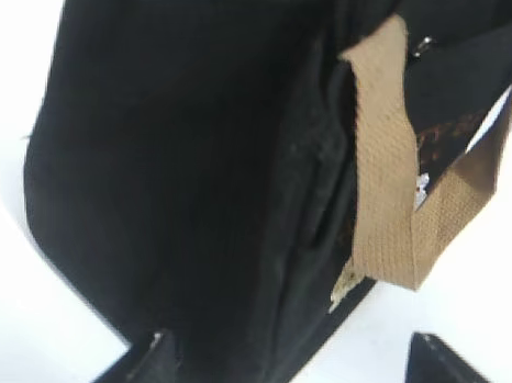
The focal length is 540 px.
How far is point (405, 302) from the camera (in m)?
0.323
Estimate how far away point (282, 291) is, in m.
0.196
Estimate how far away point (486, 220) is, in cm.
36.5
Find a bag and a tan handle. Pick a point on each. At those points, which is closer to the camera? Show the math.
Bag: at (198, 201), depth: about 19.6 cm
Tan handle: at (401, 240), depth: about 22.5 cm
Compare the depths: 19.6 < 22.5
Closer: bag
